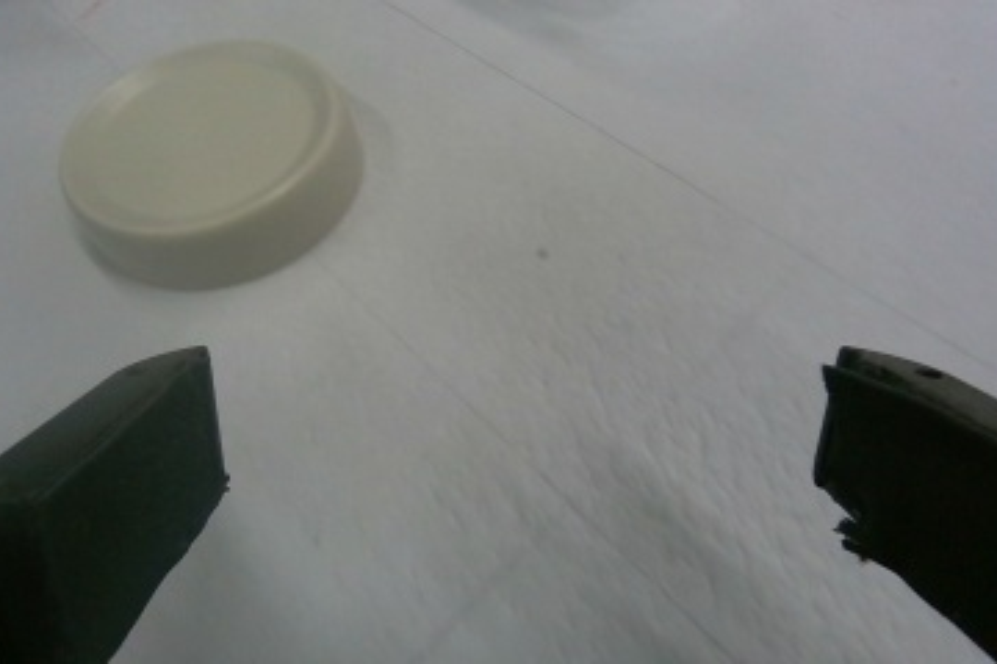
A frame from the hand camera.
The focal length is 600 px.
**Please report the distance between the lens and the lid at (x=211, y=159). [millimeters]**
166 millimeters

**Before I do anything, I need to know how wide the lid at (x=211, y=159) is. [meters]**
0.076 meters

